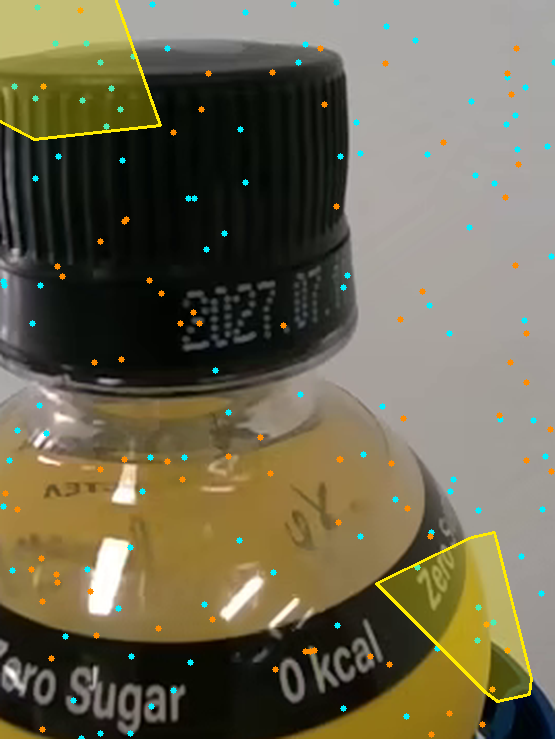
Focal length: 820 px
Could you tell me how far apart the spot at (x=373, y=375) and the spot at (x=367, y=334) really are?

That's roughly 0.013 m.

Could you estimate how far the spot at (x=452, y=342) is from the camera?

0.236 m.

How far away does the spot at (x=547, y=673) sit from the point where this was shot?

The camera is 0.252 m from the spot at (x=547, y=673).

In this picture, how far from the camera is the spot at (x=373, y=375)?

Roughly 0.248 m from the viewpoint.

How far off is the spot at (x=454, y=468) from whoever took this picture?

Looks like 0.246 m.

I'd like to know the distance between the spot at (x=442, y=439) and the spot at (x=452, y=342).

~0.030 m

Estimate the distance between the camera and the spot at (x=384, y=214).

I'd estimate 0.236 m.

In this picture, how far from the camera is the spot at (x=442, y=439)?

It's roughly 0.245 m from the lens.

